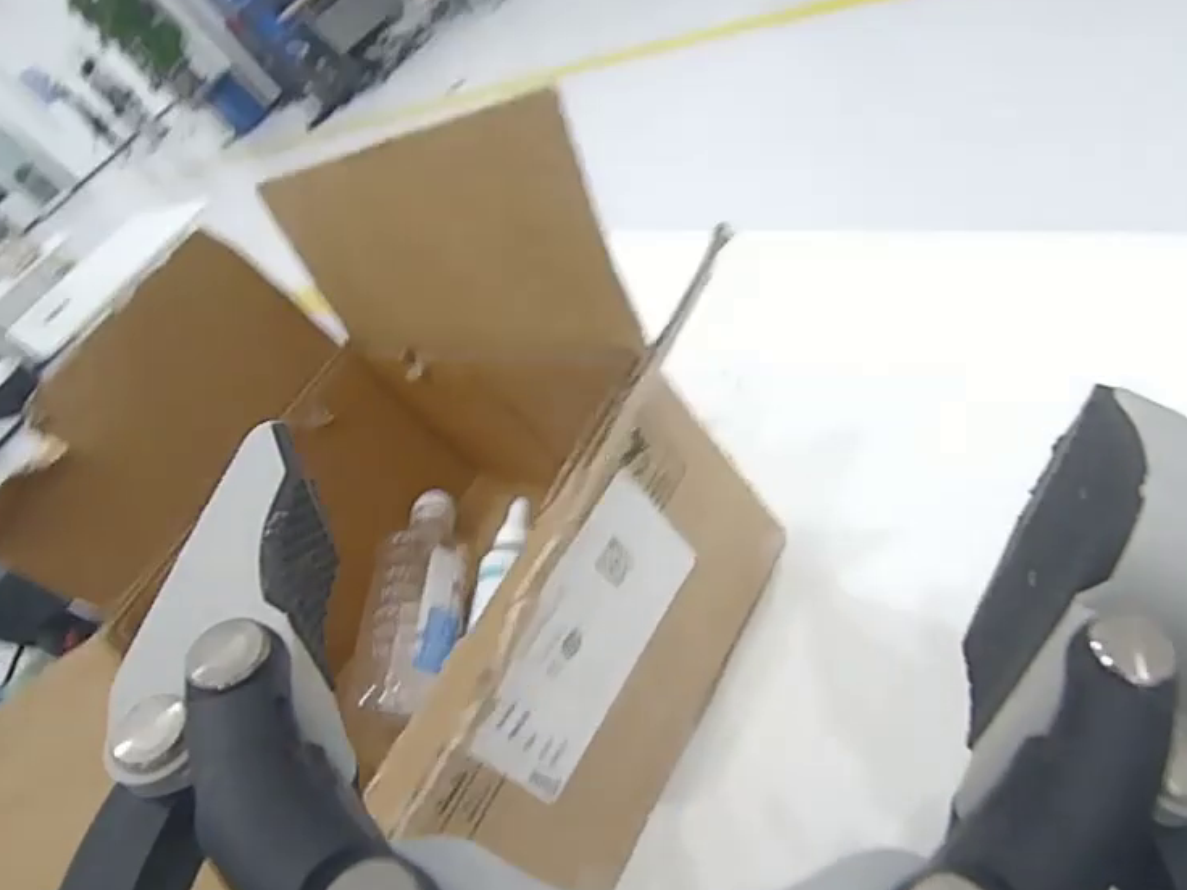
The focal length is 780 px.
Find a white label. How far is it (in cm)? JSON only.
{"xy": [618, 578], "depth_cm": 34.8}
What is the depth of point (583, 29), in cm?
358.9
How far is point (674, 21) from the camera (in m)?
3.025
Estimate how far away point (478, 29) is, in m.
4.710
